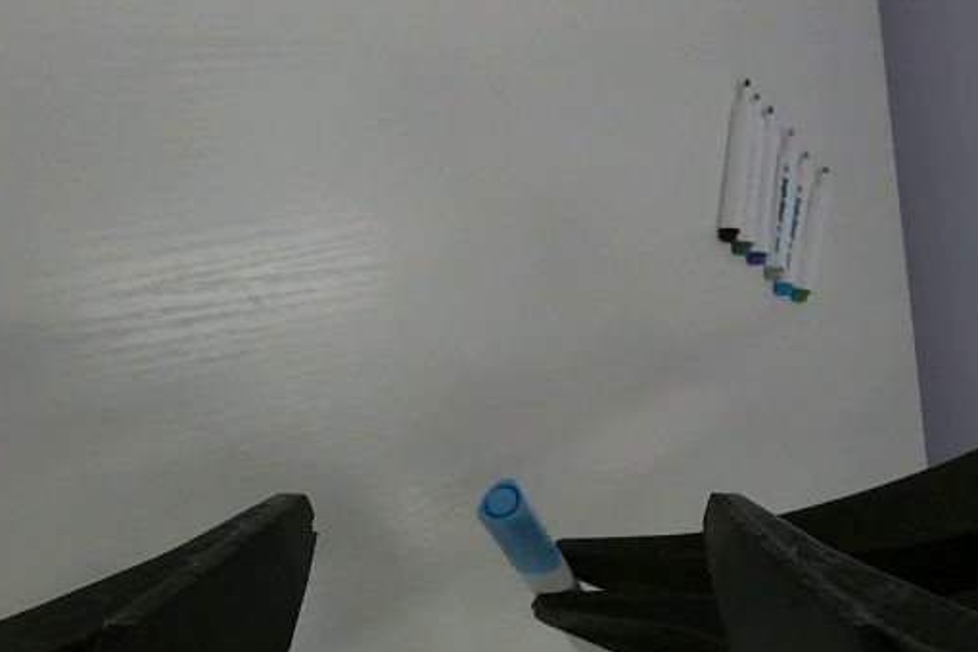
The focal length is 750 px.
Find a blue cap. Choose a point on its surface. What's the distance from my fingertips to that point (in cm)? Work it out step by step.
Where the fingertips would meet: pixel (507, 504), depth ≈ 14.9 cm
Blue cap: pixel (507, 516), depth ≈ 18.2 cm
Forward = object depth − fingertip depth = 18.2 − 14.9 = 3.3 cm
Right of the fingertips ≈ -0.1 cm
Down from the fingertips ≈ 0.6 cm
Total distance = √(forward² + right² + down²) = √(3.3² + (-0.1)² + 0.6²) = 3.4 cm
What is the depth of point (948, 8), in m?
0.627
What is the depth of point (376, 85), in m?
0.307
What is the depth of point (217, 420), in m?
0.266
